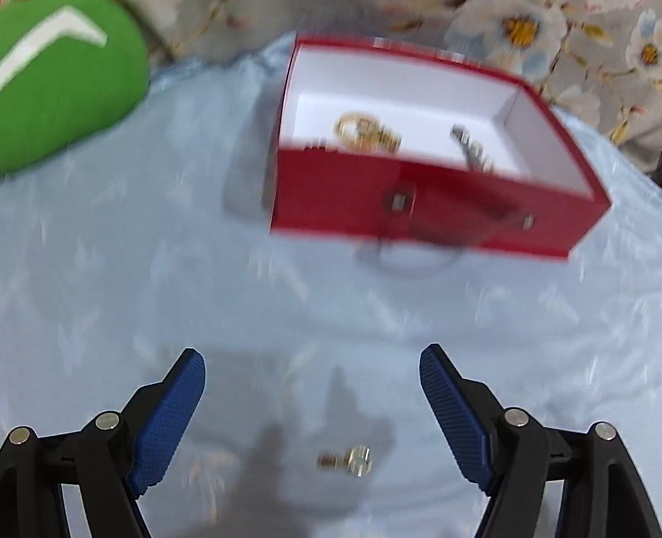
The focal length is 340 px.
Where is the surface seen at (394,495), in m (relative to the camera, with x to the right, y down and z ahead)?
(0.040, 0.137, 0.172)

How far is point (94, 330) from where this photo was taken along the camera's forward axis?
20.5 cm

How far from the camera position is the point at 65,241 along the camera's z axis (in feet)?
0.811

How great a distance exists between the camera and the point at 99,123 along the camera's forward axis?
350 millimetres

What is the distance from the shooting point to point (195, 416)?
186 mm

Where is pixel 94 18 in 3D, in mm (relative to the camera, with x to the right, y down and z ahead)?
(-332, -359, 298)

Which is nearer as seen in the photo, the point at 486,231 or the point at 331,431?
the point at 331,431

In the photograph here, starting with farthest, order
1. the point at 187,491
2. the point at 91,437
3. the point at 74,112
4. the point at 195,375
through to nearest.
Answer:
the point at 74,112 → the point at 187,491 → the point at 195,375 → the point at 91,437

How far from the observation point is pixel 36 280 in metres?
0.217

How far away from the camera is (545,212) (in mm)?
262

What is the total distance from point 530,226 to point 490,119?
0.820 ft

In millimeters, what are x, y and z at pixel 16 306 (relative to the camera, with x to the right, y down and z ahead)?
(-267, 36, 198)

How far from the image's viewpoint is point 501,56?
44.4 centimetres

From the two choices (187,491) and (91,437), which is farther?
(187,491)

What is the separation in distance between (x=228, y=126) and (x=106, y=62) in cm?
22.0

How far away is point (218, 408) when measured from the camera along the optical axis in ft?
0.629

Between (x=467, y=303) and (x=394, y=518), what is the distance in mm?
176

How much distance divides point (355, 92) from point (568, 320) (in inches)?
14.84

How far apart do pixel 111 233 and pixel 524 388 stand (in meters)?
0.372

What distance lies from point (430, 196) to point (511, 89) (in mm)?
302

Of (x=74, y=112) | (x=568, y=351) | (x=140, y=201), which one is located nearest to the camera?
(x=568, y=351)

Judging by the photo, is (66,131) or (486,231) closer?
(486,231)

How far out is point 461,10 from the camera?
0.384 metres
